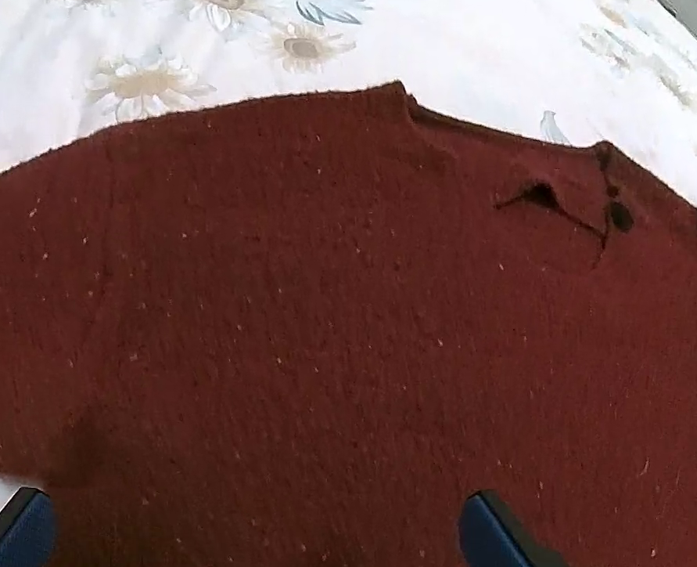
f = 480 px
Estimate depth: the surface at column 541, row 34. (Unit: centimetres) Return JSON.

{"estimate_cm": 44.7}

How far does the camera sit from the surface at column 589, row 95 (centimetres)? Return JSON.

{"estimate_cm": 39.5}

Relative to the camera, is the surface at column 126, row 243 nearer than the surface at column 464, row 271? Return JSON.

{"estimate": true}

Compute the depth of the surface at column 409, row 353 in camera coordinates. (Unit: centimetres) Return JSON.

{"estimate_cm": 20.6}

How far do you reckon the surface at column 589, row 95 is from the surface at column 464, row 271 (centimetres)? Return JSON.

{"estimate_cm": 29.7}

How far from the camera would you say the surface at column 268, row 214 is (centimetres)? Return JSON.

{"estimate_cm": 22.3}

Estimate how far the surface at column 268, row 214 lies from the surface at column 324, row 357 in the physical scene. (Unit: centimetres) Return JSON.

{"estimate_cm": 7.4}

